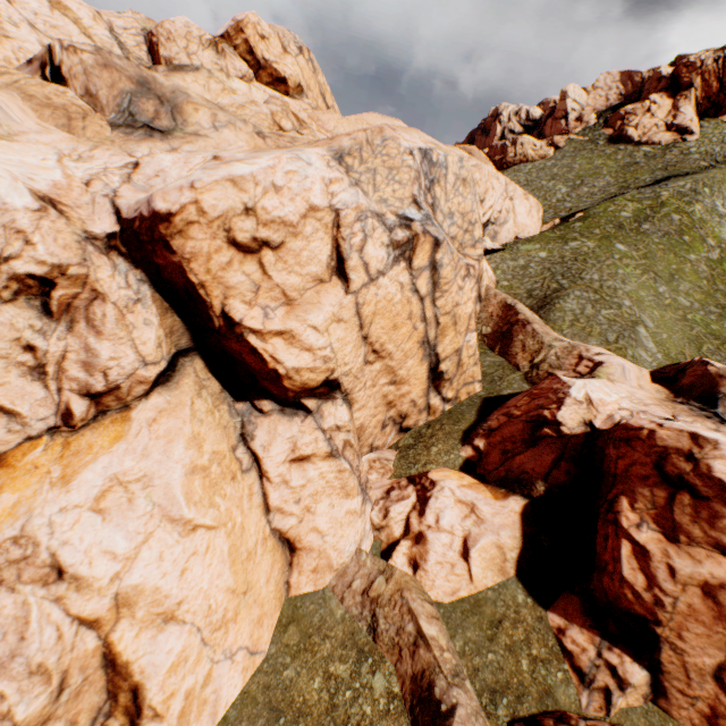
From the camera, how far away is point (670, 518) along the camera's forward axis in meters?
12.7

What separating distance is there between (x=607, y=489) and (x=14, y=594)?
64.6 ft

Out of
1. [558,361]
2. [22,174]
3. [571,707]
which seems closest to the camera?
[571,707]

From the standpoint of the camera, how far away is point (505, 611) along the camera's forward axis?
13.6 meters

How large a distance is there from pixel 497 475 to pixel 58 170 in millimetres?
23044

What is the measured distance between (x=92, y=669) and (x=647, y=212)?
176 ft

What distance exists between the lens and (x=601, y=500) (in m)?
14.4

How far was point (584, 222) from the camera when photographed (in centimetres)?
3906

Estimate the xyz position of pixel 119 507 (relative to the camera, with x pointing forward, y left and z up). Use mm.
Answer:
(11297, 7572, -4501)

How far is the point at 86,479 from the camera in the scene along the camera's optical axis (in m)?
11.3

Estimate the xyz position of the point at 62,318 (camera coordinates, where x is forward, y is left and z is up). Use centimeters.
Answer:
(1212, 1002, 150)

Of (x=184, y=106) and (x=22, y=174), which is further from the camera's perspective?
(x=184, y=106)

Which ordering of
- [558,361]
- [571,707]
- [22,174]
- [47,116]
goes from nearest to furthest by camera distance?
[571,707]
[22,174]
[47,116]
[558,361]

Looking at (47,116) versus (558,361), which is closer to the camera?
(47,116)

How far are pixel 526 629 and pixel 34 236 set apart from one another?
70.5 feet

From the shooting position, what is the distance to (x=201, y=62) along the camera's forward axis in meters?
28.2

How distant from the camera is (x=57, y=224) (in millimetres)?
12359

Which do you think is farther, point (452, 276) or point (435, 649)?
point (452, 276)

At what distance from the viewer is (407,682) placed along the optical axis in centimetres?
1170

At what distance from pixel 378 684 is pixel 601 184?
69016mm

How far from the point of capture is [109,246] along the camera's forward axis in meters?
13.4

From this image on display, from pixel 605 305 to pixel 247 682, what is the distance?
1246 inches

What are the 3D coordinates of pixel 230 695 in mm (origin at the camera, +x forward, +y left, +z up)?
(11508, 4190, -10555)
